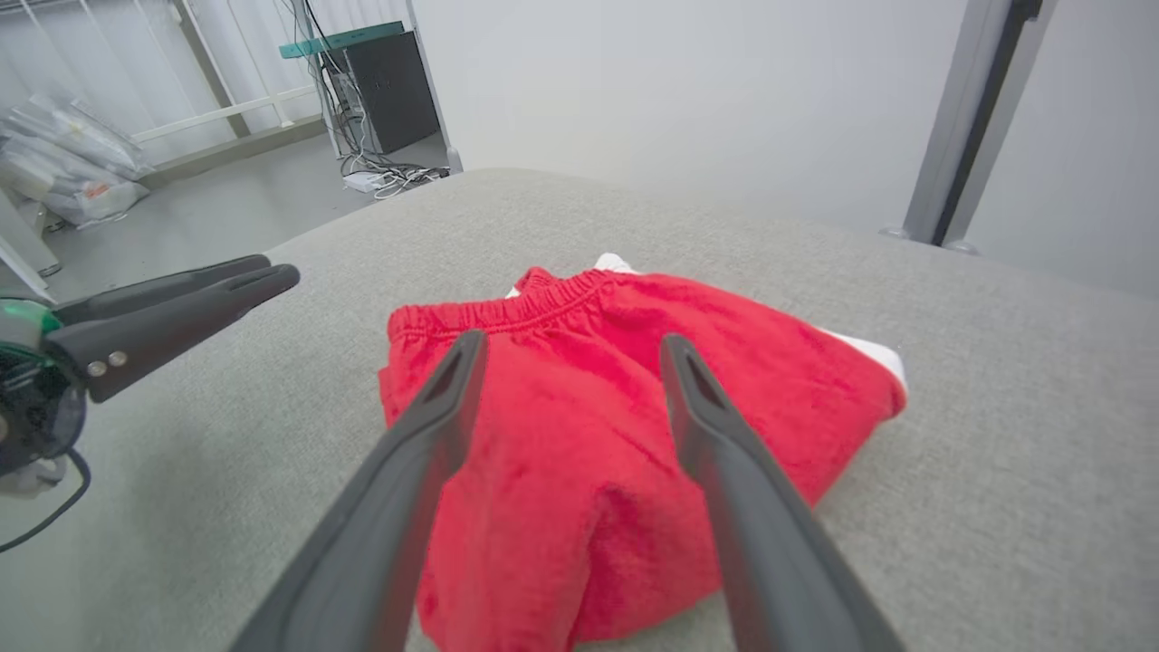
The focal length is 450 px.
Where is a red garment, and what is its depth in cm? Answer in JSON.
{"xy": [553, 567], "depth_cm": 11.2}
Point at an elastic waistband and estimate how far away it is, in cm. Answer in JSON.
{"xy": [501, 315], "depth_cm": 20.2}
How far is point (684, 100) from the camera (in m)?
0.647
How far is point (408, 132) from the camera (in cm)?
193.3
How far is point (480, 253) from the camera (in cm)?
35.6
